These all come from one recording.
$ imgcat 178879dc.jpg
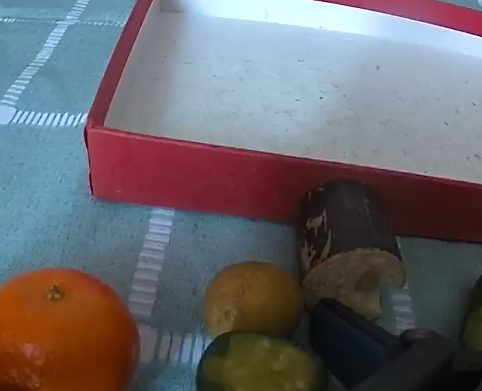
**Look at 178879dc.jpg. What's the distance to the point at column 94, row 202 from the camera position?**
18.8 cm.

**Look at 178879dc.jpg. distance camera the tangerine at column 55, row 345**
10.6 cm.

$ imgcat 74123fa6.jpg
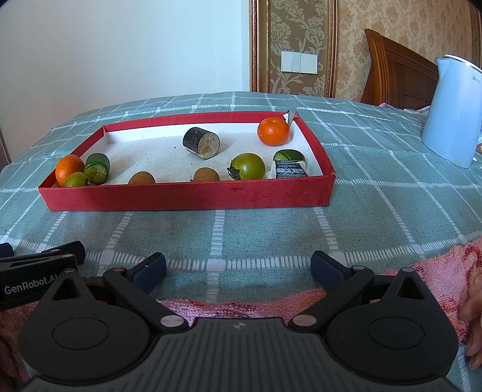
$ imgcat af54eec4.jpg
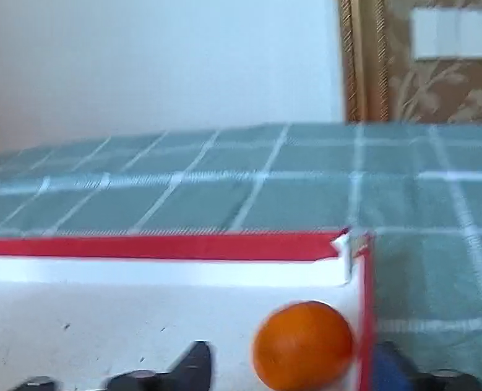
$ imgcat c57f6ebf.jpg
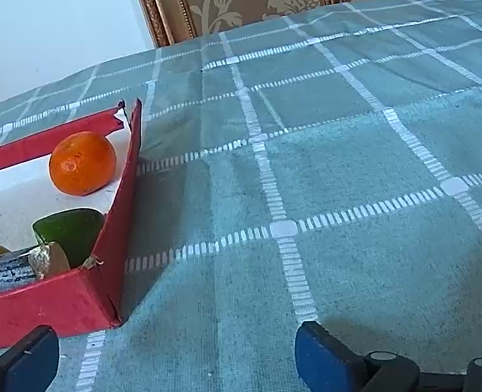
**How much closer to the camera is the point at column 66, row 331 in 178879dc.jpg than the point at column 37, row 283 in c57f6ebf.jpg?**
6.7 cm.

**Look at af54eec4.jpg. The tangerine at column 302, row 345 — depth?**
17.8 cm.

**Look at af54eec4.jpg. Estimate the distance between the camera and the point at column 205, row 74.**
84.5 cm.

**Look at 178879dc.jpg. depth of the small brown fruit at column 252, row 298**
13.8 cm.

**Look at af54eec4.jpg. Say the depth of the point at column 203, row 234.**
28.6 cm.

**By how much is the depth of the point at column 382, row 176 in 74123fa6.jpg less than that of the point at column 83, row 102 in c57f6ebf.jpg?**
25.0 cm.

